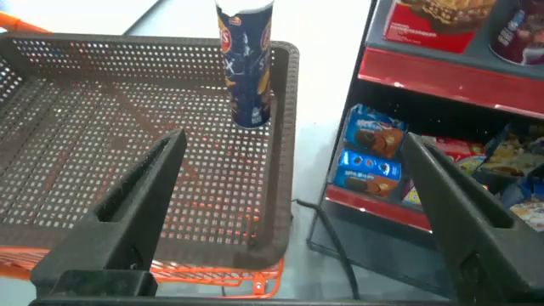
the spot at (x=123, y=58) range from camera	47.7 centimeters
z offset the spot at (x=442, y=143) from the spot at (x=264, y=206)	26.8 centimeters
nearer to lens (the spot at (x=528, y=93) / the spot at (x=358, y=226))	the spot at (x=528, y=93)
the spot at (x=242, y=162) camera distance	40.7 centimeters
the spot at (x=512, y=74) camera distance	32.0 centimeters
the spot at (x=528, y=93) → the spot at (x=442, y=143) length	33.5 centimeters
